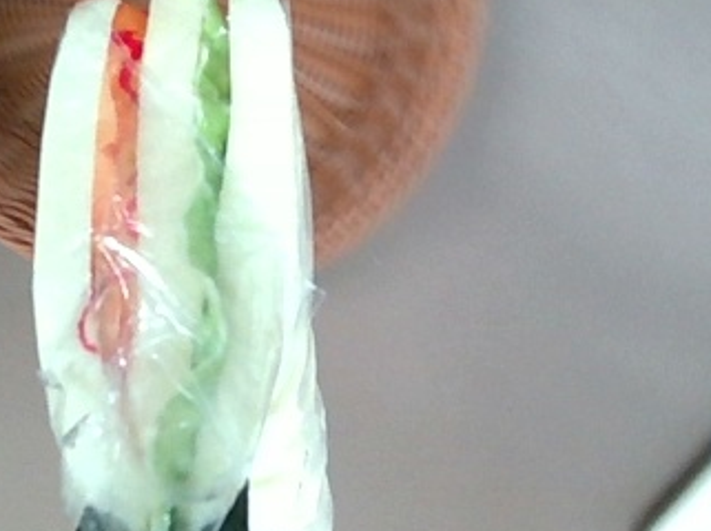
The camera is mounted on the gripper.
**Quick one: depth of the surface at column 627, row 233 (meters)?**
0.476 meters

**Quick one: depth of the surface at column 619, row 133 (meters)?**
0.455 meters

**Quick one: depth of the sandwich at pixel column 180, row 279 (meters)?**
0.131 meters

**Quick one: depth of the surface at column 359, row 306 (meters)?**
0.495 meters

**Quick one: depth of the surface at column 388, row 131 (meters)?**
0.414 meters

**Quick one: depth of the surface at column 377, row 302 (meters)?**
0.494 meters

